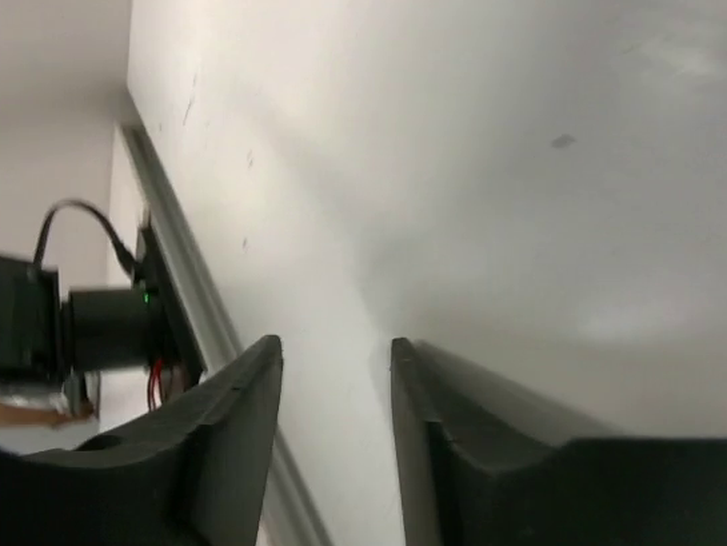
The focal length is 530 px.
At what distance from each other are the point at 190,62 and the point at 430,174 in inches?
10.57

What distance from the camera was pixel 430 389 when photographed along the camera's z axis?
102mm

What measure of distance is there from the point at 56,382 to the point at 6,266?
0.08 metres

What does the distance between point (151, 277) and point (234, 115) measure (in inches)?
7.02

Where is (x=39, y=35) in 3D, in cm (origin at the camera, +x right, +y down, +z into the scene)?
(-31.5, -23.1, 50.1)

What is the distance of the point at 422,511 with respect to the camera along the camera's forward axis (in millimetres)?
80

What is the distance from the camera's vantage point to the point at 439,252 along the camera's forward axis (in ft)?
0.46

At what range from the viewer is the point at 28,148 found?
0.55m

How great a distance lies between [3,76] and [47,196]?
5.21 inches

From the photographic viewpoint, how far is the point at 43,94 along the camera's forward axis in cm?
53.0

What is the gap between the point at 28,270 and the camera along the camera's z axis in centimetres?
33.0

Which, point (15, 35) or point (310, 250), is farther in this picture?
point (15, 35)

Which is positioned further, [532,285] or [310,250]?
[310,250]

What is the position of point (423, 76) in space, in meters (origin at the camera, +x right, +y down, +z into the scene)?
(0.016, -0.053, 0.144)

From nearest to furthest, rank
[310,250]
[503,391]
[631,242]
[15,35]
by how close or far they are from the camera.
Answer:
[631,242], [503,391], [310,250], [15,35]

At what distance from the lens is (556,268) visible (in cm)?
10.8

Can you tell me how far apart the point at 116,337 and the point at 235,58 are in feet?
0.67

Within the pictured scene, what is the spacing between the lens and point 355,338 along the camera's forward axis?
0.574ft

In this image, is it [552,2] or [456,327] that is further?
[456,327]

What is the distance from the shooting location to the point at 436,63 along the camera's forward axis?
0.14 meters

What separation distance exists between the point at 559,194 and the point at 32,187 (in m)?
0.62

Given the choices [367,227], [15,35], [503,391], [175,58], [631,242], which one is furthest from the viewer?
[15,35]

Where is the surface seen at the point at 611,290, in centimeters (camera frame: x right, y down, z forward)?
(4.6, 0.3, 9.8)
